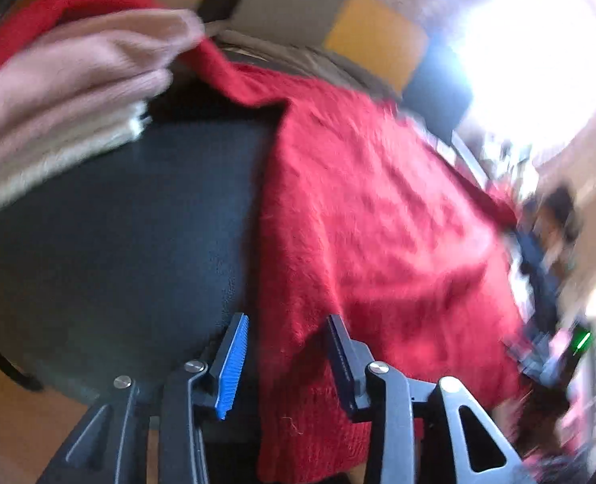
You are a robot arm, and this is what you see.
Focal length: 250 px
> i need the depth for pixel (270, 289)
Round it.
The camera is separated from pixel (270, 289) by 13 cm.
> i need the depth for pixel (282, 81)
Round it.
The camera is separated from pixel (282, 81) by 31 cm.
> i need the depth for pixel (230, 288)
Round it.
The camera is separated from pixel (230, 288) by 13 cm.
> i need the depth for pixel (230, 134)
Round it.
The camera is separated from pixel (230, 134) by 21 cm.
